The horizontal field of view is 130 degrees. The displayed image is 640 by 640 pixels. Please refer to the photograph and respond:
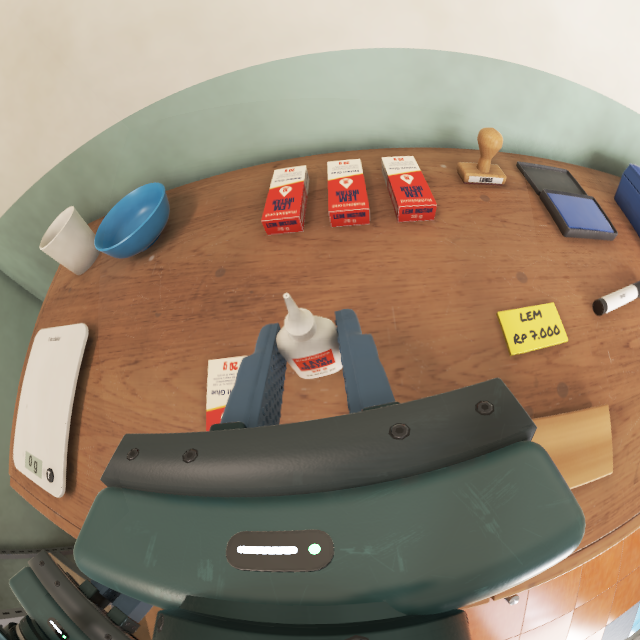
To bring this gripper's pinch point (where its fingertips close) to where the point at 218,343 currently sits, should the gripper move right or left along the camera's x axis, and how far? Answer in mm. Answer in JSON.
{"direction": "left", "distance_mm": 86}

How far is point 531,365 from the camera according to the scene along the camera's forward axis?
188mm

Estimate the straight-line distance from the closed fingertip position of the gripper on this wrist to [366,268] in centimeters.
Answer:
12.4

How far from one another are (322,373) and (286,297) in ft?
0.250

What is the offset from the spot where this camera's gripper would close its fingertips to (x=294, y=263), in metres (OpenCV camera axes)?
(-0.020, -0.062, 0.117)

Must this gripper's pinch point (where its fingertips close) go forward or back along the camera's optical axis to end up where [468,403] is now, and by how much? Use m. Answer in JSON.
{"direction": "back", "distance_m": 0.095}

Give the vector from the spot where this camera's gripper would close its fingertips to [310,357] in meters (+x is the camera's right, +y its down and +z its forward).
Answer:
(0.001, 0.011, -0.016)

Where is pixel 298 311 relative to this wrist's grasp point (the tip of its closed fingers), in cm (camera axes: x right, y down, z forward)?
(-0.3, -1.0, -4.4)

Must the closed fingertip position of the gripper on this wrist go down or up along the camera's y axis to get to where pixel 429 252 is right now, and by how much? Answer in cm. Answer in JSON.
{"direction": "up", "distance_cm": 7.1}

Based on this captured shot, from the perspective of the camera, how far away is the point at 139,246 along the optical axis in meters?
0.291

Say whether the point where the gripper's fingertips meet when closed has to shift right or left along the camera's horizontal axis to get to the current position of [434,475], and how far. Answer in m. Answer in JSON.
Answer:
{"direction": "right", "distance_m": 0.027}

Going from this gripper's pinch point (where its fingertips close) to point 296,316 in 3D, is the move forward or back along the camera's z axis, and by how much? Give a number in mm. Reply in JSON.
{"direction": "back", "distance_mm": 43}

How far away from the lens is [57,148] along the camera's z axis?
0.257 meters

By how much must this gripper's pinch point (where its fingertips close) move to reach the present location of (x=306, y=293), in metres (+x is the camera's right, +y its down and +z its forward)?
(-0.007, -0.030, 0.099)

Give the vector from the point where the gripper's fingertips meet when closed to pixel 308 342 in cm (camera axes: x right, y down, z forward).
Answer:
(0.0, 0.3, -2.9)

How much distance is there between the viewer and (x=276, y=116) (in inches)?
11.81

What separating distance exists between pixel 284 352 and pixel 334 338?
24mm

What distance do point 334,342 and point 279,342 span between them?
0.084 feet

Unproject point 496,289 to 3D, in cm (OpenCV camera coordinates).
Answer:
(16.2, -2.8, 22.3)

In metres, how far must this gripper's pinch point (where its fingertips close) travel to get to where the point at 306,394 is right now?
0.077
